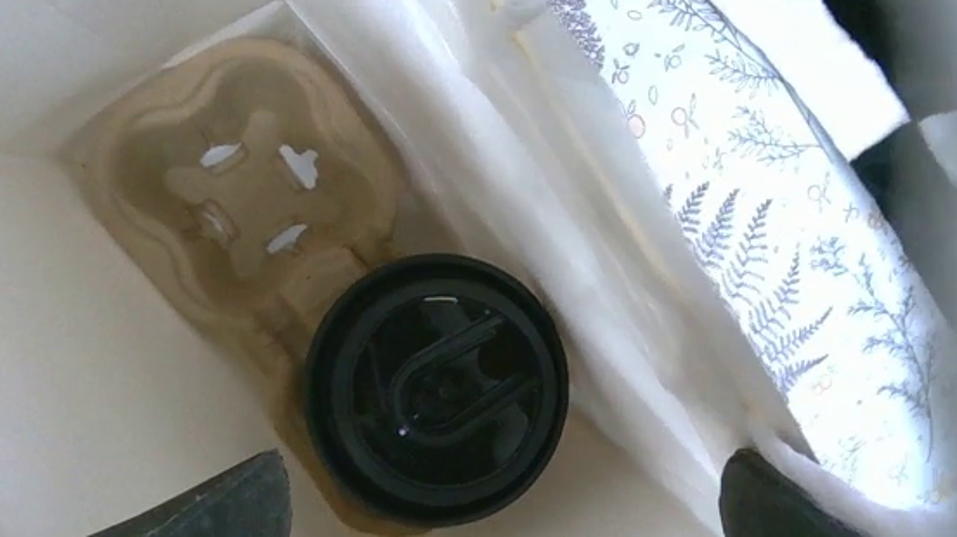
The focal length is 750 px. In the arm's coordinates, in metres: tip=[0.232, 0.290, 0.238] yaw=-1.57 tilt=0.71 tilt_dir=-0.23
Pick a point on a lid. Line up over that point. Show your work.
Lid: at (437, 362)
Spot straight below the gripper: (444, 366)
Gap right in the picture ~ -0.002 m
Gap up in the picture ~ 0.002 m
Picture right, in the arm's axes = (cos(yaw), sin(yaw)) = (cos(-1.57), sin(-1.57)) = (0.001, -1.000)
Picture up, in the arm's axes = (-sin(yaw), cos(yaw)) = (1.000, 0.001)
Move = gap right * picture right + gap up * picture up = -0.002 * (0.001, -1.000) + 0.002 * (1.000, 0.001) = (0.002, 0.002) m
Goal = tip + move = (0.232, 0.290) + (0.002, 0.002) = (0.234, 0.292) m
Distance to move = sqrt(0.002**2 + 0.002**2) = 0.003 m
Already lined up (within 0.02 m)? 0.003 < 0.02, so yes
